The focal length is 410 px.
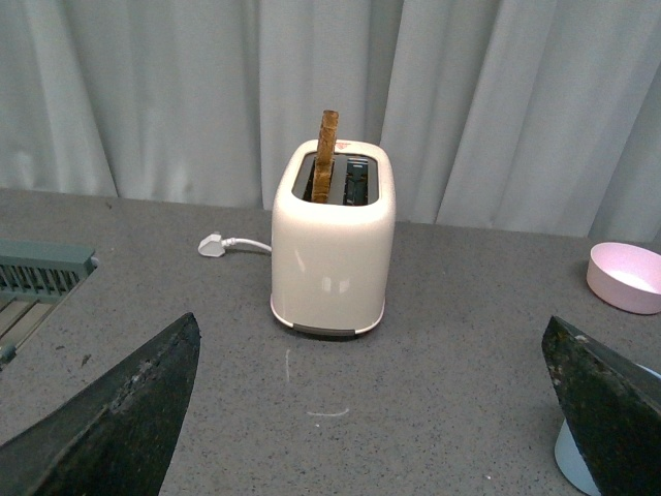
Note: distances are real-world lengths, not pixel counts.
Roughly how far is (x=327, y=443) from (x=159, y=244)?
40.8 cm

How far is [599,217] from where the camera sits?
0.701 metres

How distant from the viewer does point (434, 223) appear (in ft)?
2.372

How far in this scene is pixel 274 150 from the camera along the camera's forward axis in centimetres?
67.2

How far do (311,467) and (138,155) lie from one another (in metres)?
0.600

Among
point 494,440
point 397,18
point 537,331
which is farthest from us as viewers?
point 397,18

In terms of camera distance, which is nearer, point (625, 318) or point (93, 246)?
point (625, 318)

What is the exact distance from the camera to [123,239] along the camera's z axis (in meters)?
0.634

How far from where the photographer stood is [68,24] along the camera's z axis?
0.593 metres

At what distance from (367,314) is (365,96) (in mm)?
344

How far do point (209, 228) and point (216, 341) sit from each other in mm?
257

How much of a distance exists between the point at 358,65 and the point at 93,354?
0.504 m

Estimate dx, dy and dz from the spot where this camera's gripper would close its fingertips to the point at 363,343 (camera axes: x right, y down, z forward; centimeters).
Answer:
(2.8, 8.4, 37.3)

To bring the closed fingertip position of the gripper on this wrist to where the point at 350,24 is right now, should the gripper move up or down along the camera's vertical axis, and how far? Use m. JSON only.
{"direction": "up", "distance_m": 0.331}

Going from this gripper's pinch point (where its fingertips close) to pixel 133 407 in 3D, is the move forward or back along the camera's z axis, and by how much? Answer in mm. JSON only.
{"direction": "back", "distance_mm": 31}

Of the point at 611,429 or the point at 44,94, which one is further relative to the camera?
the point at 44,94

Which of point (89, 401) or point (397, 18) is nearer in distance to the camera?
point (89, 401)

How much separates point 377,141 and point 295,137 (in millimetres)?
131

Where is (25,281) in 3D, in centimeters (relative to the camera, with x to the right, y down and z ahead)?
(-44.9, 4.0, 60.2)

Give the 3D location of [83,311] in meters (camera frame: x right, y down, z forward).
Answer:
(-0.300, 0.069, 0.496)

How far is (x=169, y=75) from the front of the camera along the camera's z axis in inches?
24.79

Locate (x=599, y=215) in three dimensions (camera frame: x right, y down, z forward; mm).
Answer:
(462, -66, 700)

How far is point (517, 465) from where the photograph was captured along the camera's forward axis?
0.364 m

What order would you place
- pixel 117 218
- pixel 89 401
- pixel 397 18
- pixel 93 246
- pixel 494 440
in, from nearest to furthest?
1. pixel 89 401
2. pixel 494 440
3. pixel 397 18
4. pixel 93 246
5. pixel 117 218

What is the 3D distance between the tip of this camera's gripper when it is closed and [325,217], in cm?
29.3

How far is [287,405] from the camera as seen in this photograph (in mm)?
401

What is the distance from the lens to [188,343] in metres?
0.091
